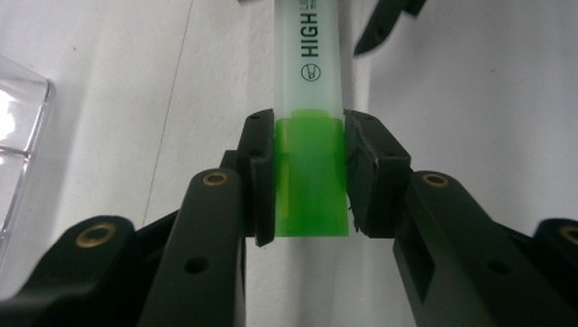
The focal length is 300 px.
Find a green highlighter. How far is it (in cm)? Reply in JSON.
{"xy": [310, 146], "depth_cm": 9.1}
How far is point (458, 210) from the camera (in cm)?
6.8
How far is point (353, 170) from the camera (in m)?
0.091
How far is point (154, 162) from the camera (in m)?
0.148
